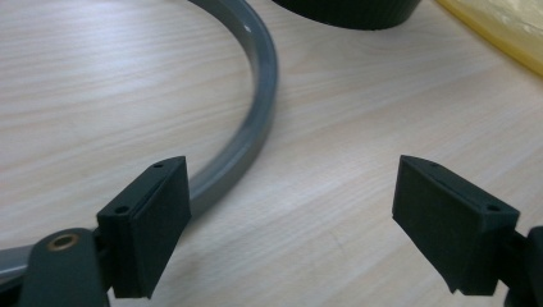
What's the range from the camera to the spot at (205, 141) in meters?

0.158

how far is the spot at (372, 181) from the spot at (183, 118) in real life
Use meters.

0.118

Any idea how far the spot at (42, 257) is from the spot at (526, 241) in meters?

0.103

